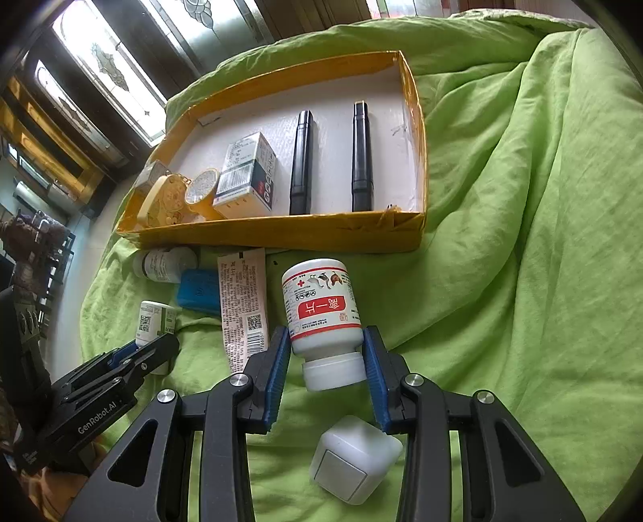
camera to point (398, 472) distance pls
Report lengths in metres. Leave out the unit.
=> 0.103
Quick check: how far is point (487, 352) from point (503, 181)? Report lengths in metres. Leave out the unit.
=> 0.107
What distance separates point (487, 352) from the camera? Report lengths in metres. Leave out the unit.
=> 0.115
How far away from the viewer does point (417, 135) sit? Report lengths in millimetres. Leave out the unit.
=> 148
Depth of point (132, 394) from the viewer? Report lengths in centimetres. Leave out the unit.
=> 10.0
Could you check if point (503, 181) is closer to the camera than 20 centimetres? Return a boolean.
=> True
